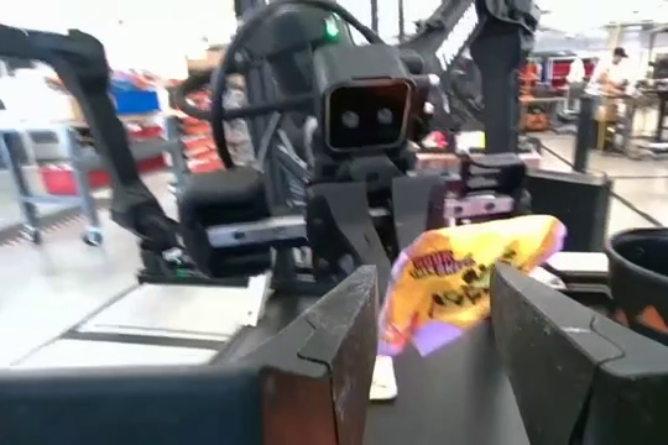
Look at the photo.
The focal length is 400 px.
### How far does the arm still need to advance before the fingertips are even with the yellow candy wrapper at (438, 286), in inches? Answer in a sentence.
Only counting the approach direction, the yellow candy wrapper at (438, 286) is forward of the fingertip plane by 0.8 in.

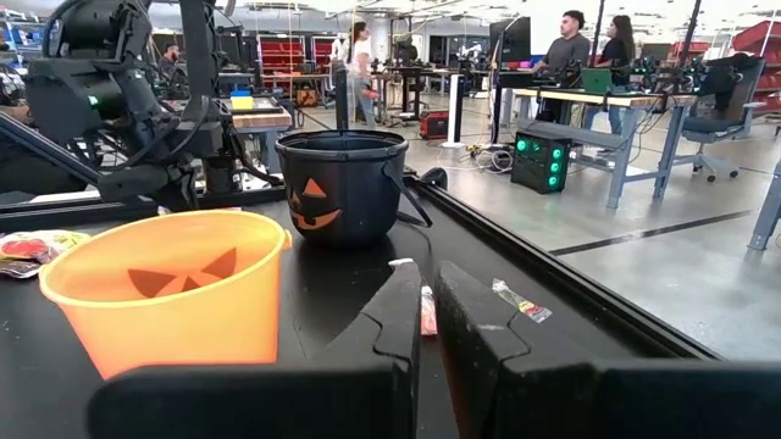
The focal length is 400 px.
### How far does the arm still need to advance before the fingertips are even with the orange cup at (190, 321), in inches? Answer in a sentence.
Only counting the approach direction, the orange cup at (190, 321) is forward of the fingertip plane by 3.6 in.

